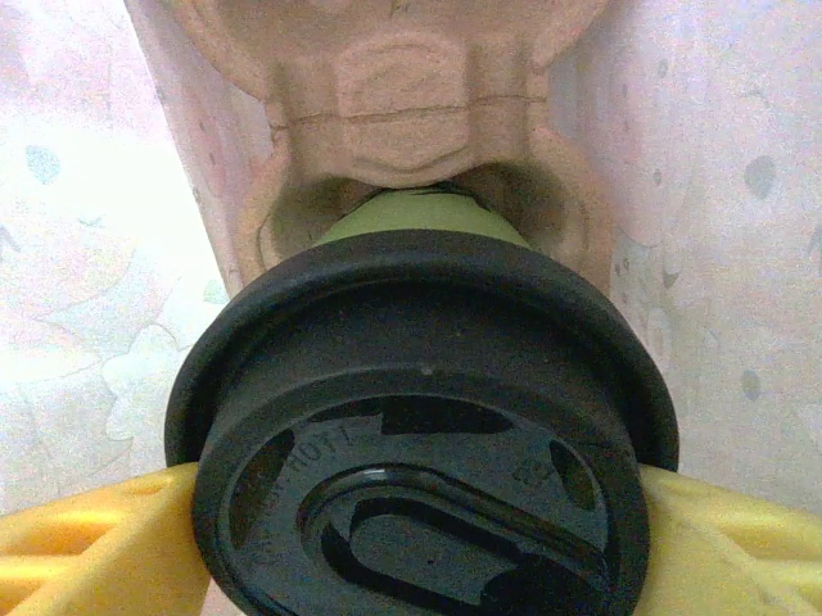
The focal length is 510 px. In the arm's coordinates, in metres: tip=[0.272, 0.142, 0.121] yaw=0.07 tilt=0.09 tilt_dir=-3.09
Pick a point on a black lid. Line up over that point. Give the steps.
Black lid: pixel (424, 438)
Going straight down, the gripper lands at: (415, 488)
Offset right in the picture ≈ 0.003 m
Offset up in the picture ≈ 0.022 m
Picture right, in the arm's axes = (cos(yaw), sin(yaw)) = (cos(0.07), sin(0.07)) = (0.998, 0.070)
Picture up, in the arm's axes = (-sin(yaw), cos(yaw)) = (-0.070, 0.998)
Move = offset right * picture right + offset up * picture up = 0.003 * (0.998, 0.070) + 0.022 * (-0.070, 0.998) = (0.001, 0.022) m
Target = tip + move = (0.272, 0.142) + (0.001, 0.022) = (0.273, 0.164) m
Length of the move = sqrt(0.001^2 + 0.022^2) = 0.022 m
Lined up already (within 0.02 m)? 0.022 >= 0.02, so no
